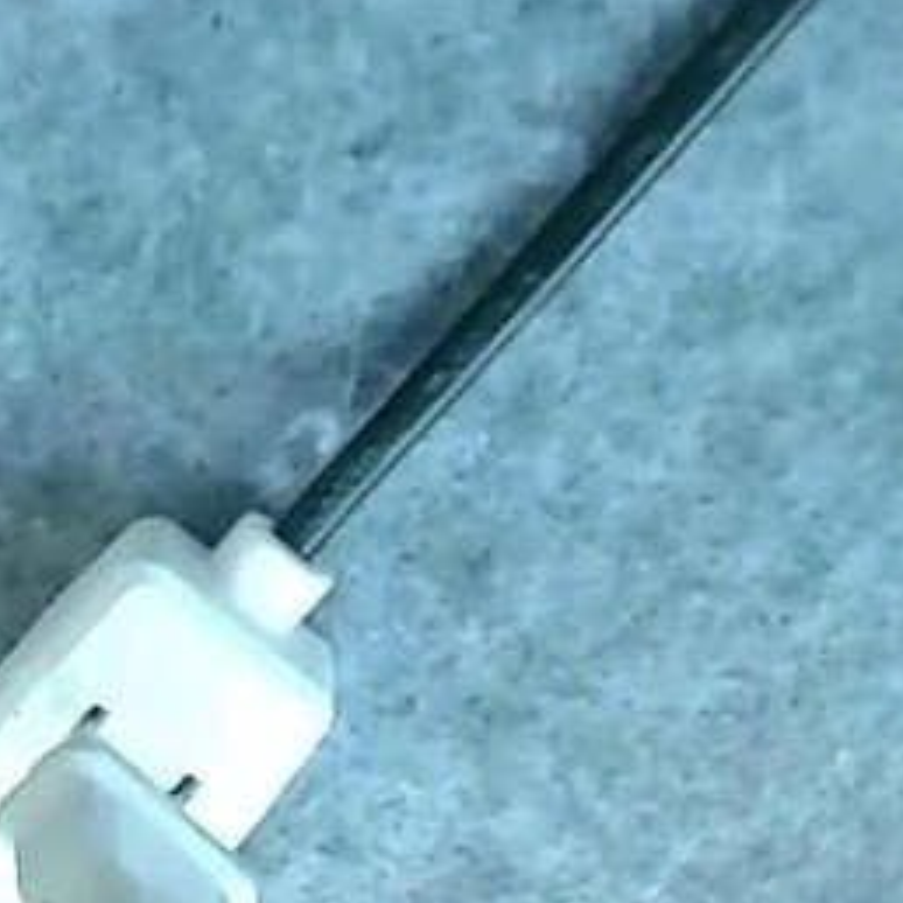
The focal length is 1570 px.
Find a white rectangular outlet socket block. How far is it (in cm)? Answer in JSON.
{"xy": [183, 656], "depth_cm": 15.5}
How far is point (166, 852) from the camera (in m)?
0.15
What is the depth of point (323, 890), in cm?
18.7
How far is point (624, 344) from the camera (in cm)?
15.7
